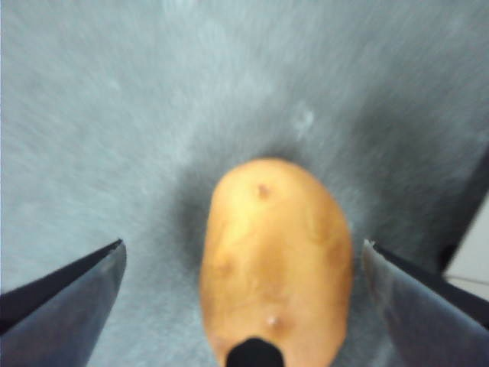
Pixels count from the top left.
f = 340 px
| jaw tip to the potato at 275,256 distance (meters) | 0.013 |
